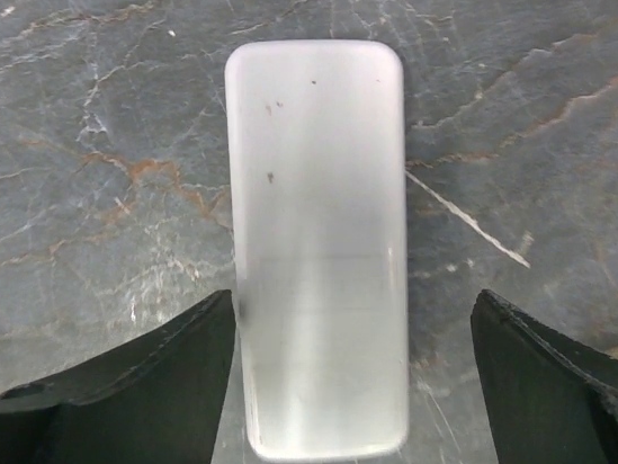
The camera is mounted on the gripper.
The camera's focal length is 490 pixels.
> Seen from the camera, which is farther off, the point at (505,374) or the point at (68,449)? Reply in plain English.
The point at (505,374) is further away.
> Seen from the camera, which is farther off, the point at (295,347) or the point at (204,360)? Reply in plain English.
The point at (295,347) is further away.
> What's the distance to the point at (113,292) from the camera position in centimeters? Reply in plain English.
Its depth is about 17.2 centimeters.
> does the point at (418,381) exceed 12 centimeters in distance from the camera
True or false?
true
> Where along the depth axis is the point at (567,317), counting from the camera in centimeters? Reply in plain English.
Maybe 16.8 centimeters.
